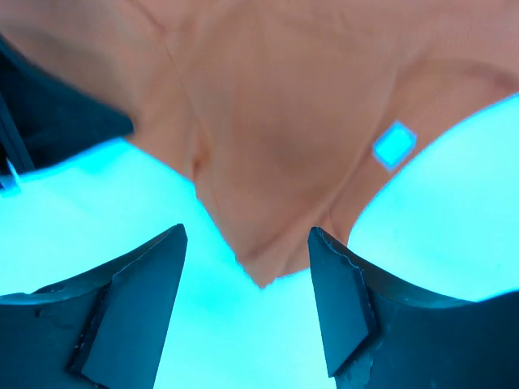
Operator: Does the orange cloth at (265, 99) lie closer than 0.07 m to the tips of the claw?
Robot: No.
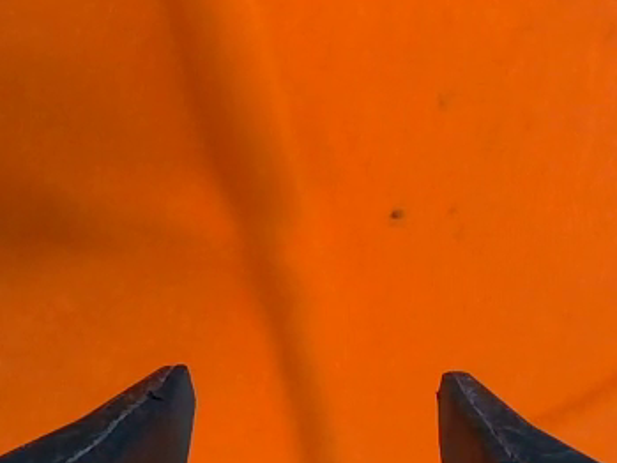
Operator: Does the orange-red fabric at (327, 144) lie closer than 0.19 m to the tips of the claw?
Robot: Yes.
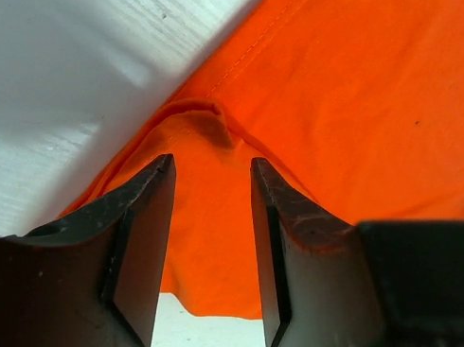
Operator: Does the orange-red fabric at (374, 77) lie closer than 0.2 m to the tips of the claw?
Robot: Yes.
